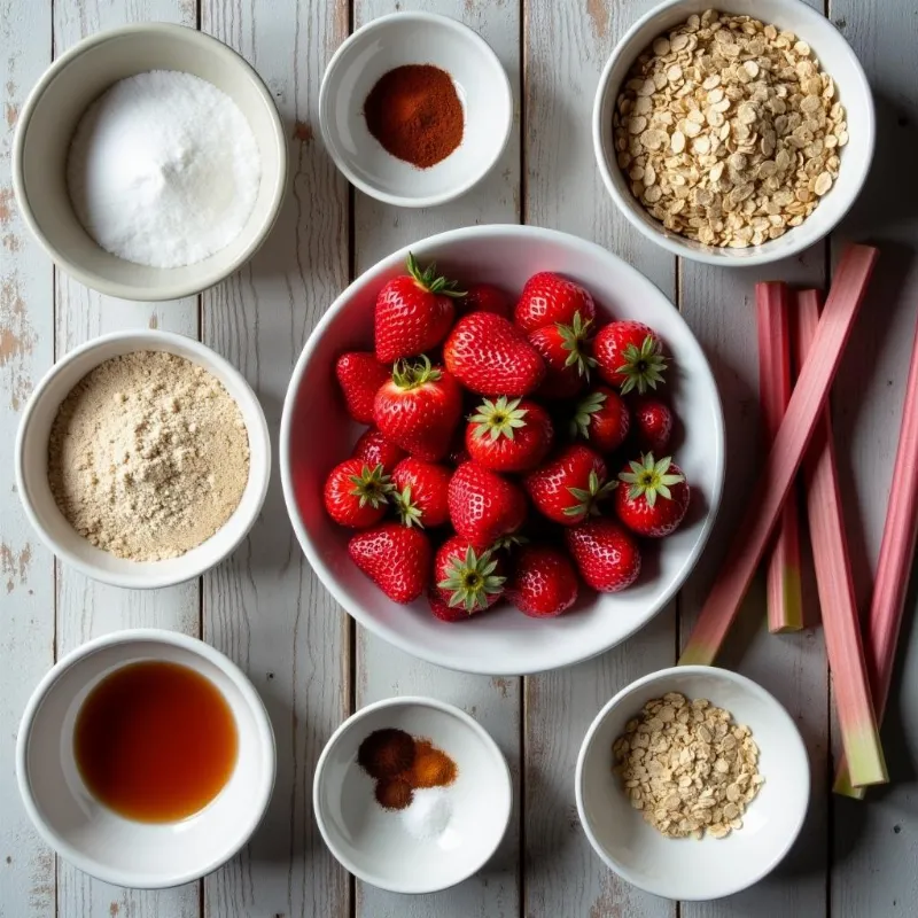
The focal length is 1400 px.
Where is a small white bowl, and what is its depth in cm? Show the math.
Position in the image: (63, 119)
Opposite edges: (72, 275), (201, 32)
Size in pixels = sqrt((201 - 72)**2 + (275 - 32)**2) = 275 px
True size ~ 13.0 cm
Depth = focal length * true size / size in pixels = 1400 * 13.0 / 275 = 66.2 cm
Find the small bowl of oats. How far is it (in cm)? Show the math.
Position in the image: (692, 783)
Opposite edges: (596, 849), (788, 716)
Size in pixels = sqrt((788 - 596)**2 + (849 - 716)**2) = 234 px
True size ~ 11.6 cm
Depth = focal length * true size / size in pixels = 1400 * 11.6 / 234 = 69.4 cm
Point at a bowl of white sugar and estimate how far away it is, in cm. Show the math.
Position in the image: (150, 161)
Opposite edges: (134, 298), (164, 23)
Size in pixels = sqrt((164 - 134)**2 + (298 - 23)**2) = 277 px
True size ~ 13.3 cm
Depth = focal length * true size / size in pixels = 1400 * 13.3 / 277 = 67.2 cm
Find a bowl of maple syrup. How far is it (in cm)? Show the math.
Position in the image: (145, 757)
Opposite edges: (46, 675), (246, 840)
Size in pixels = sqrt((246 - 46)**2 + (840 - 675)**2) = 259 px
True size ~ 13.0 cm
Depth = focal length * true size / size in pixels = 1400 * 13.0 / 259 = 70.3 cm
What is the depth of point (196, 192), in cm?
67.0
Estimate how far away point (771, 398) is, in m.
0.693
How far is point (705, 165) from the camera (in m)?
0.656
